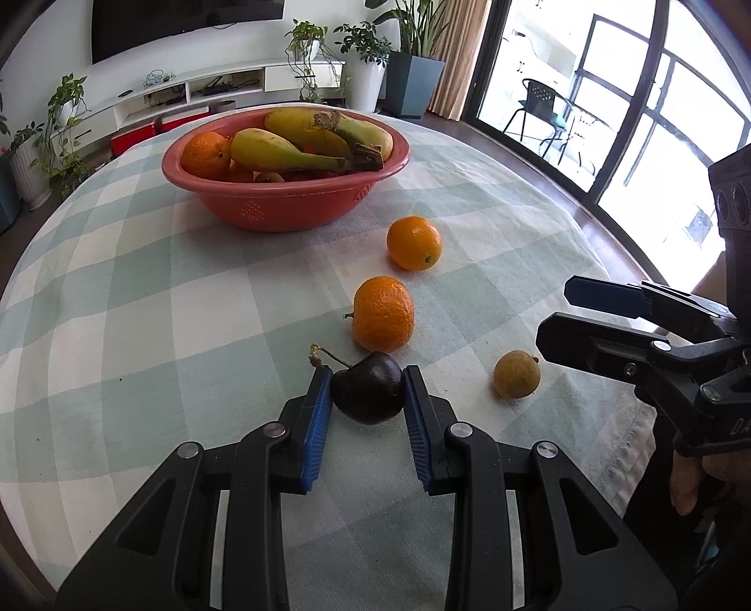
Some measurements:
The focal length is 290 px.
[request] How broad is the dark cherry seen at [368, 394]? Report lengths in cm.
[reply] The dark cherry seen at [368, 394]: about 3.0 cm.
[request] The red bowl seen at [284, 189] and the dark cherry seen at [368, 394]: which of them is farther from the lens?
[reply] The red bowl is further.
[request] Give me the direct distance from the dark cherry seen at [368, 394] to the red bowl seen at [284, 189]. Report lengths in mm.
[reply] Close to 108 mm.
